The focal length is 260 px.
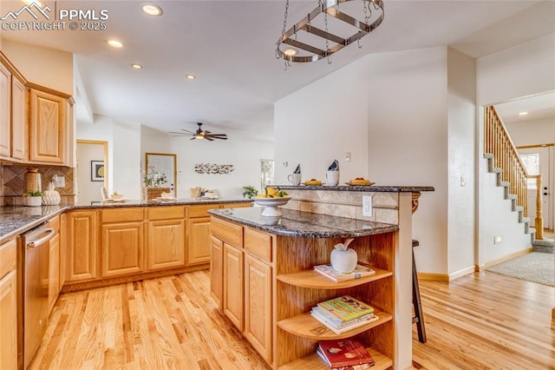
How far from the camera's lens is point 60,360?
1.72 meters

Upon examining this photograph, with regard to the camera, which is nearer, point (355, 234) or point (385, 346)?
point (355, 234)

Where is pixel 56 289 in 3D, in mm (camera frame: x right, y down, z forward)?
(-2039, 965, 2439)

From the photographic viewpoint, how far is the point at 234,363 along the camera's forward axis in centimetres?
171

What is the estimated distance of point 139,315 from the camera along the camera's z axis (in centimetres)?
234

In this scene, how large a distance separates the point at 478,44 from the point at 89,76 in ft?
16.8

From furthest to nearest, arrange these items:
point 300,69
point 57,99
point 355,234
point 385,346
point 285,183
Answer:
point 285,183, point 300,69, point 57,99, point 385,346, point 355,234

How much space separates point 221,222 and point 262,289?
79cm

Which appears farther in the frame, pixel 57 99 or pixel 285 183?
pixel 285 183

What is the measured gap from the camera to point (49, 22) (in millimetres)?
2506

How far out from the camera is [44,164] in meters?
2.86

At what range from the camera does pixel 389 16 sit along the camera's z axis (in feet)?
8.23

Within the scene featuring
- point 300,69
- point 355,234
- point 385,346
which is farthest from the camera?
point 300,69

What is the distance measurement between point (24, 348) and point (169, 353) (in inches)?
31.5

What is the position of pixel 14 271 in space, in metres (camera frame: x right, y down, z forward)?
(-1.44, 0.47, 1.45)

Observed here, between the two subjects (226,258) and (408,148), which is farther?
(408,148)

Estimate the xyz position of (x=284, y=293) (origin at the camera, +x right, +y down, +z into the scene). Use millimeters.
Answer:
(45, 653, 1597)

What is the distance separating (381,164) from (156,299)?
2.98 meters

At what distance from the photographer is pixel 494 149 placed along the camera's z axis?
3.89m

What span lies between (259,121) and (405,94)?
3.92 m

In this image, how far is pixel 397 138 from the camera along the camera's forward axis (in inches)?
129

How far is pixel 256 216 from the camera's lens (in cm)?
207

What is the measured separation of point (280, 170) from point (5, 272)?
4.02m
